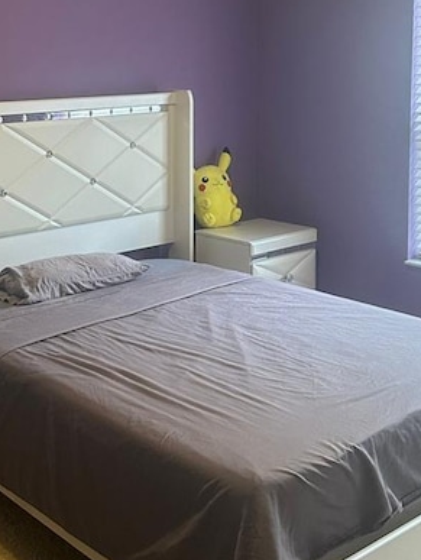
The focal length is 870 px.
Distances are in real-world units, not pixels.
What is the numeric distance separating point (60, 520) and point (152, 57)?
242cm

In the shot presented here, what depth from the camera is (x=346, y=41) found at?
4348 mm

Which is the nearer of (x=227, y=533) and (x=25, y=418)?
(x=227, y=533)

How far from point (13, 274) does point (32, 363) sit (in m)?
0.71

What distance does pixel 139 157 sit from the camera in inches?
161

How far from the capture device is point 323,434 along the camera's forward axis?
239 centimetres

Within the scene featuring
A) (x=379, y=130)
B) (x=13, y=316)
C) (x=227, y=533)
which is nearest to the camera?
(x=227, y=533)

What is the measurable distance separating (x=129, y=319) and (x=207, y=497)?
1172mm

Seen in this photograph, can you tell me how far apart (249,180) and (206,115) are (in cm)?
50

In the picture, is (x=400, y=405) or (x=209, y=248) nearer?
(x=400, y=405)

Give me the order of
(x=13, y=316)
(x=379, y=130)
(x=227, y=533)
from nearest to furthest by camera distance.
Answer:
(x=227, y=533)
(x=13, y=316)
(x=379, y=130)

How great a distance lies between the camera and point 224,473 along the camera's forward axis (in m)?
2.19

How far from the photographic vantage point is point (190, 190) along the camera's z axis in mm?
4322

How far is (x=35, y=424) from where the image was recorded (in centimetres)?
269

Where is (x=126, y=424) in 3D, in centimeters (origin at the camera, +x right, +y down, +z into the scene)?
(-23, 39, 245)

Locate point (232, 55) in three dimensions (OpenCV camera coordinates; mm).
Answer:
(122, -1208, 4640)

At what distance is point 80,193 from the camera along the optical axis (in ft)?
12.7

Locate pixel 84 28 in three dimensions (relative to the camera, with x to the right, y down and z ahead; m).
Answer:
(-0.58, -1.16, 3.89)

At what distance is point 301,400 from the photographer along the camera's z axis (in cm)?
261

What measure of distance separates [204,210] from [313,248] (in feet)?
1.98

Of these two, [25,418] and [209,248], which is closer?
[25,418]

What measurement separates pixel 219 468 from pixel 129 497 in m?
0.31

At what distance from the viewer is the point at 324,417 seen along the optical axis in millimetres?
2494
